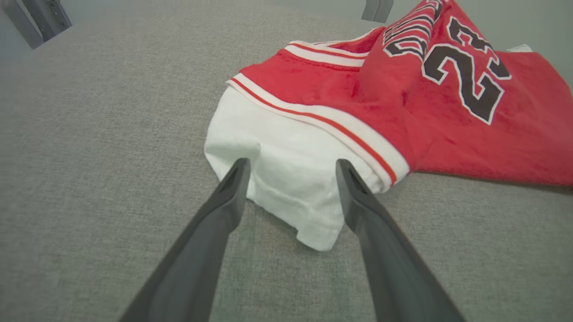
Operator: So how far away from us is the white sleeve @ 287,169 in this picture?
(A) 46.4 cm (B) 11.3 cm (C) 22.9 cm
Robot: (B)
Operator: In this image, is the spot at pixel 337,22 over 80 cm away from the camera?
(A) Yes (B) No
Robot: (B)
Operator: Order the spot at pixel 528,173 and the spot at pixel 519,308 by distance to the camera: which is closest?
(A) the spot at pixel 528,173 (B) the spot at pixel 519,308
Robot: (B)
